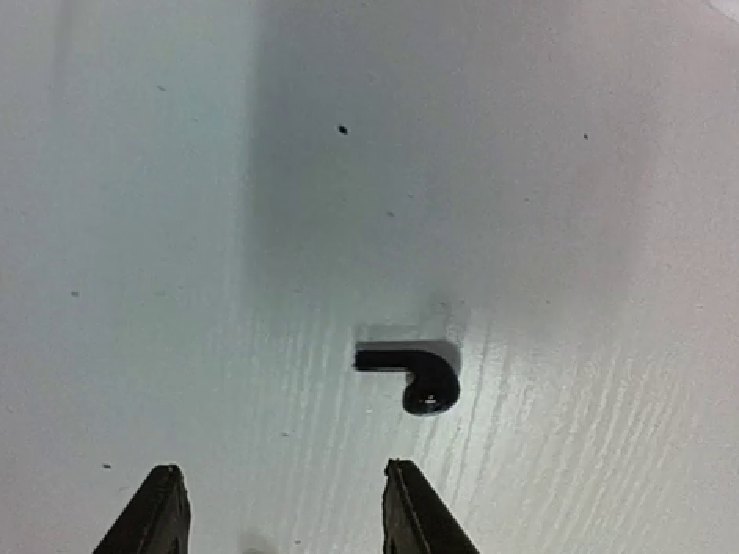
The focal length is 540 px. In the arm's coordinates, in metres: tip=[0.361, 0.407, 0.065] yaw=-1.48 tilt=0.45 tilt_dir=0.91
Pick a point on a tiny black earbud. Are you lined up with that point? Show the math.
Tiny black earbud: at (432, 393)
Going straight down, the gripper lands at: (361, 361)
Error right in the image ≈ 0.021 m
Error up in the image ≈ -0.008 m
Image right, in the arm's axes = (cos(yaw), sin(yaw)) = (cos(-1.48), sin(-1.48)) = (0.091, -0.996)
Image up, in the arm's axes = (-sin(yaw), cos(yaw)) = (0.996, 0.091)
Move = error right × image right + error up × image up = 0.021 × (0.091, -0.996) + (-0.008) × (0.996, 0.091) = (-0.006, -0.022) m
Target = tip + move = (0.361, 0.407) + (-0.006, -0.022) = (0.355, 0.385) m
Distance to move = √((-0.006)² + (-0.022)²) = 0.023 m
Lined up (within 0.02 m)? 0.023 ≥ 0.02, so no
